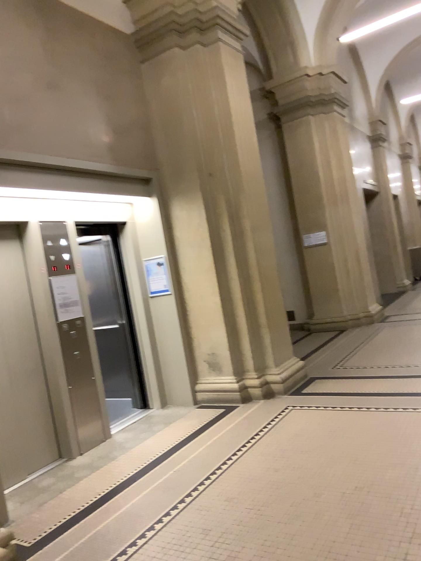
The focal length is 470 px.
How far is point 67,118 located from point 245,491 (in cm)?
342

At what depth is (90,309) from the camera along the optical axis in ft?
15.5

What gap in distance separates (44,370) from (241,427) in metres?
1.87

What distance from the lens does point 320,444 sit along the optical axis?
3.54 meters

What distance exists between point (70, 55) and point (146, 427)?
3667 mm

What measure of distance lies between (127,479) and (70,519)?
56cm

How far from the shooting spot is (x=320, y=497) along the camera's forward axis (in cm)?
279

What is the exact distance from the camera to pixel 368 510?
2568 mm

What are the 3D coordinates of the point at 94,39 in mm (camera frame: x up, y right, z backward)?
(2368, -1160, -4691)

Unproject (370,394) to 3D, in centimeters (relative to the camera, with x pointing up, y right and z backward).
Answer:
(-116, 155, -448)

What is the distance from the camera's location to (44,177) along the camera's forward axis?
158 inches

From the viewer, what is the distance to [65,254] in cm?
447

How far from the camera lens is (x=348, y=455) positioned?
327 cm

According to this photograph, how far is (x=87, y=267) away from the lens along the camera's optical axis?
4746 millimetres

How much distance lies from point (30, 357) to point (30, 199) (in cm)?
141

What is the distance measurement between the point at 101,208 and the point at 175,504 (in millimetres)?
3014

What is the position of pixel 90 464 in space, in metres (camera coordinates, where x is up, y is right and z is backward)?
(-1.63, -1.02, -3.98)

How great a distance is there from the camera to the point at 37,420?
4129 mm
